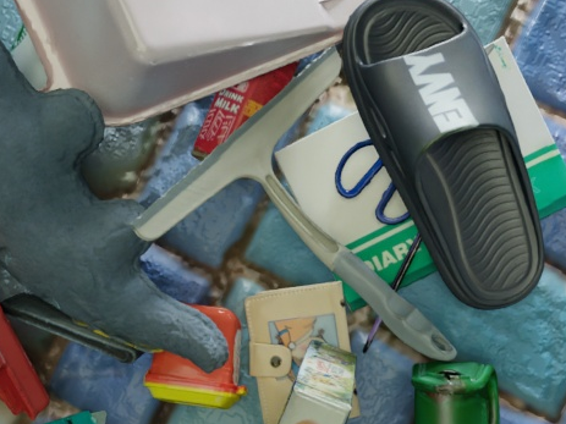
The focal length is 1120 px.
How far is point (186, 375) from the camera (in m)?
0.88
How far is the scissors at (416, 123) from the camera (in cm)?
91.4
